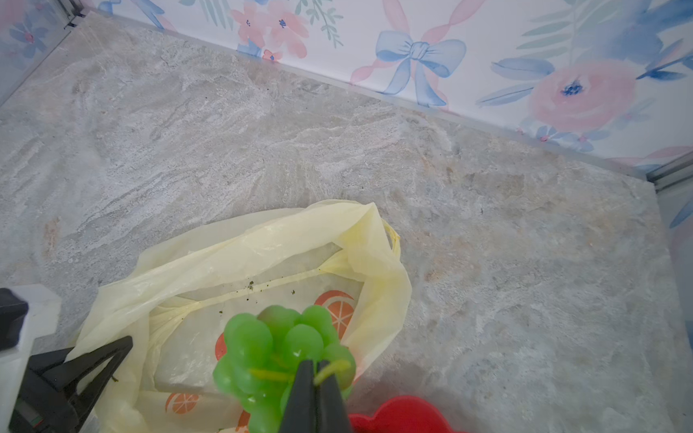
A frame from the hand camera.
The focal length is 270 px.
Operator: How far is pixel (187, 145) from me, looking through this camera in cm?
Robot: 42.5 cm.
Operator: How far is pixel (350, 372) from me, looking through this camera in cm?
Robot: 10.1 cm.
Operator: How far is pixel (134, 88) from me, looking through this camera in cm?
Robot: 44.8 cm.
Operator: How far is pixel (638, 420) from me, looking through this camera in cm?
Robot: 39.1 cm.
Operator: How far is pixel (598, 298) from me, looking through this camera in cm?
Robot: 45.2 cm.
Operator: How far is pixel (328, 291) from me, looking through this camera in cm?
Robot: 37.8 cm.
